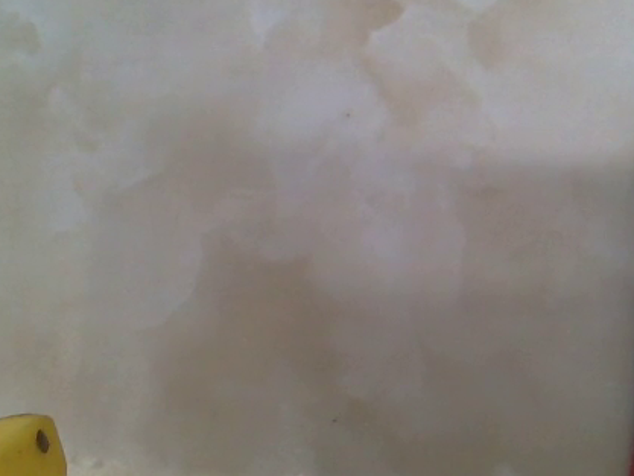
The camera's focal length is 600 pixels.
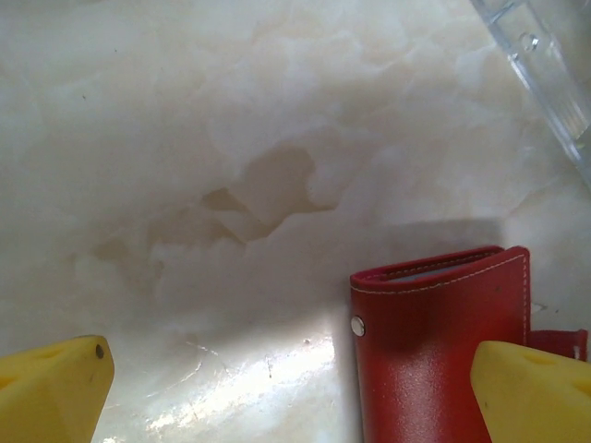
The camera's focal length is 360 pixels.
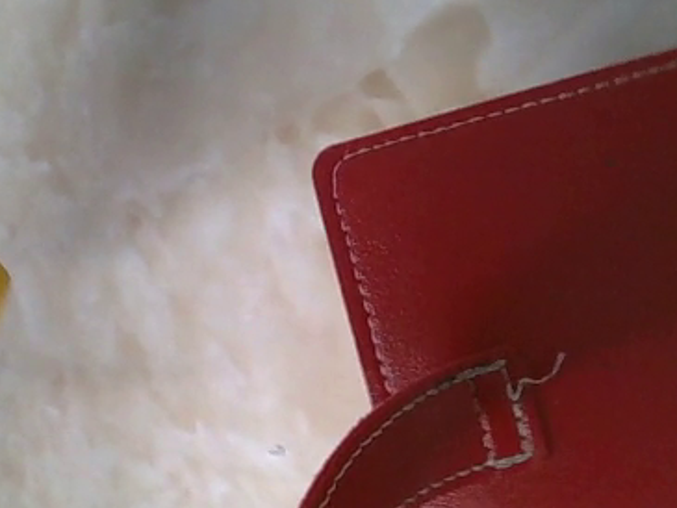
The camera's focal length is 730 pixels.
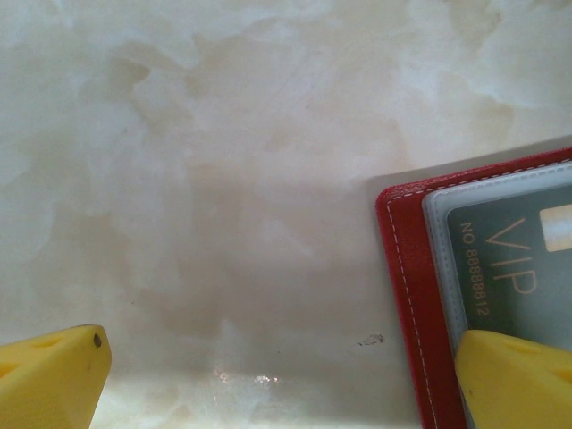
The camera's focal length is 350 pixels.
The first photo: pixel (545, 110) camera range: 9.6 cm.
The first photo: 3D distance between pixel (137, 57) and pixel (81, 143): 2.0 cm.
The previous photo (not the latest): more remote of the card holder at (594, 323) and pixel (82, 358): Pixel (82, 358).
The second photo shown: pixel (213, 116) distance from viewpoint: 11.6 cm.
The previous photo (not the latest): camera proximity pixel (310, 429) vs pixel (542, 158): Pixel (542, 158).
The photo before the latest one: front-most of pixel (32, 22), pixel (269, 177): Pixel (269, 177).
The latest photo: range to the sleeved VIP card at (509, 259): 9.2 cm.
